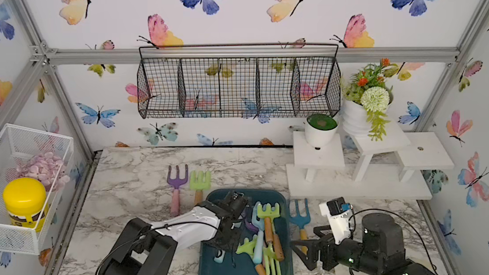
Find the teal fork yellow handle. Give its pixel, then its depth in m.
(303, 220), 1.055 m
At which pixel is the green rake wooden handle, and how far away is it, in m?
(266, 211), 1.046 m
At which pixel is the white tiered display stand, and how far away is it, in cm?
(389, 166), 119.5 cm
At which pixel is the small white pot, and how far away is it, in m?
(320, 130), 0.957 m
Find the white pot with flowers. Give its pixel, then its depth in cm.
(367, 104), 83.2 cm
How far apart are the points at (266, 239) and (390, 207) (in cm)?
44.0
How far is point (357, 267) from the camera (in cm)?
67.5
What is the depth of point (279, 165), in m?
1.206
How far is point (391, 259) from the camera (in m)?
0.607
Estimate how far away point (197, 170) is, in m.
1.190
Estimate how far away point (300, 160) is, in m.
1.004
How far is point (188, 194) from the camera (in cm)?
111.4
